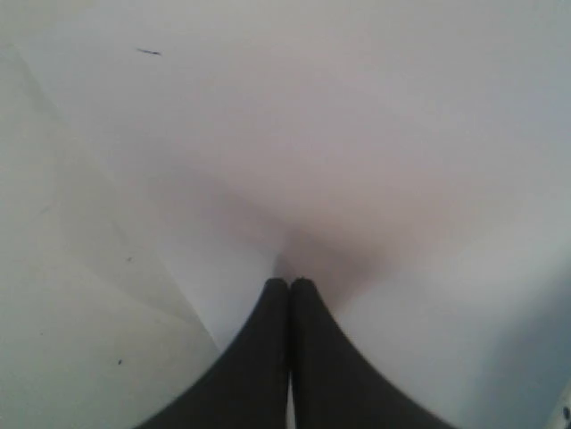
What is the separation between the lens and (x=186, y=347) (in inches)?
4.65

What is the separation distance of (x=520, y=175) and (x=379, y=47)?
0.07m

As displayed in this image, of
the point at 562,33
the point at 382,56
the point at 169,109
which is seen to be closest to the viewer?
the point at 169,109

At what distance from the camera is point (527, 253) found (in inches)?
5.71

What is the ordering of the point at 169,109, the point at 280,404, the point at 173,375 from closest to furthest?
the point at 280,404, the point at 173,375, the point at 169,109

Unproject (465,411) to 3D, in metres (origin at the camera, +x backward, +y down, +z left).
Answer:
(-0.123, 0.060, -0.050)

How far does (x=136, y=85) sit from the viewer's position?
0.14 meters

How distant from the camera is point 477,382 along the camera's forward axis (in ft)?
0.42

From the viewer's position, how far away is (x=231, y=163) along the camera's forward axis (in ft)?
0.45

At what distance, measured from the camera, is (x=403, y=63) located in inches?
6.32

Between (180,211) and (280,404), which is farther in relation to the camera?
(180,211)

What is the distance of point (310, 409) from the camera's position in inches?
2.50

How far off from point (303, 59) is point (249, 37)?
0.02 m

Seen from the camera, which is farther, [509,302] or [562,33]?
[562,33]

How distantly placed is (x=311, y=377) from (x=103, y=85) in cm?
10.7

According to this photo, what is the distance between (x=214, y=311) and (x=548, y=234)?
0.11 m

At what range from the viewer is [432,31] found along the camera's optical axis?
0.551ft

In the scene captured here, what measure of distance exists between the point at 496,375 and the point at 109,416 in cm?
10.6

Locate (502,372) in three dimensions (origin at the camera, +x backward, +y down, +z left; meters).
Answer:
(-0.129, 0.051, -0.064)

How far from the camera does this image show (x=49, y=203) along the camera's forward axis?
0.403 feet

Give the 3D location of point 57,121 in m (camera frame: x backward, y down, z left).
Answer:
(-0.130, -0.022, 0.066)
